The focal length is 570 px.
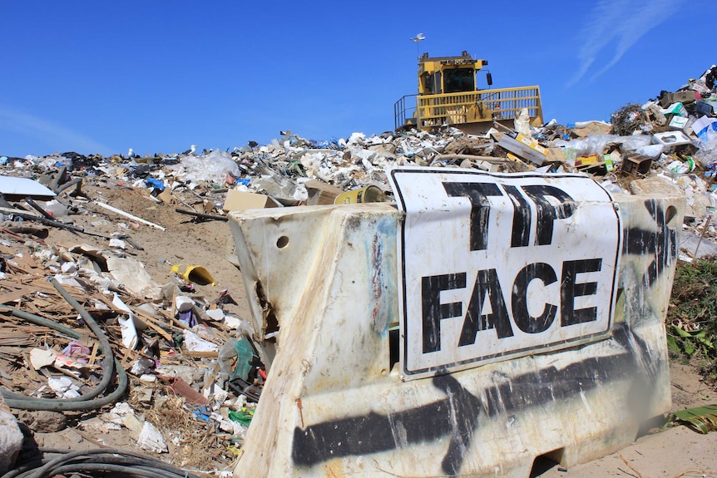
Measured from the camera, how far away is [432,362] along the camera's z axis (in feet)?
8.32

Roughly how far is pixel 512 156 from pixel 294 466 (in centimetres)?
1035

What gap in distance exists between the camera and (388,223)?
2.45 meters

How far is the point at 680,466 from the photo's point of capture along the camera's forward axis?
2.80 meters

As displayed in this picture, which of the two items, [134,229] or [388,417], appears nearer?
[388,417]

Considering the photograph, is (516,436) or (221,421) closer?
(516,436)

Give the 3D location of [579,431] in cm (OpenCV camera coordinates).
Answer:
(108, 94, 282)

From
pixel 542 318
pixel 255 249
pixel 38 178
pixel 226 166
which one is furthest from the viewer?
pixel 226 166

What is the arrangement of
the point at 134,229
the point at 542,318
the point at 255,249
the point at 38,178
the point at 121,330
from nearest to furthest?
1. the point at 255,249
2. the point at 542,318
3. the point at 121,330
4. the point at 134,229
5. the point at 38,178

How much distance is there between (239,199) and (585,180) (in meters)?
6.26

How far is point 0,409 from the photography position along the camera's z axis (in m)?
2.44

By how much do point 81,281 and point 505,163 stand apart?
26.9 ft

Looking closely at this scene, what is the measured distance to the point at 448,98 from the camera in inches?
687

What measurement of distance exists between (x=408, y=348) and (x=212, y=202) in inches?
329

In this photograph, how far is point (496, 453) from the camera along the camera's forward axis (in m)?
2.54

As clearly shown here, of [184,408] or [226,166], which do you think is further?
[226,166]

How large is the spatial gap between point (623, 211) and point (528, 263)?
0.76 meters

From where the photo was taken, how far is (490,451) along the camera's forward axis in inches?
99.7

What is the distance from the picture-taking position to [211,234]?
897 cm

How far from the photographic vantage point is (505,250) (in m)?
2.72

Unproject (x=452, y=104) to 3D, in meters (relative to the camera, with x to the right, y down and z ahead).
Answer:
(2.82, -4.06, 17.31)

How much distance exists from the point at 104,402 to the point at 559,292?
2.47 metres

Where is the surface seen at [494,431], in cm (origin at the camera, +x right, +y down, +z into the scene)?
(61, 87, 258)
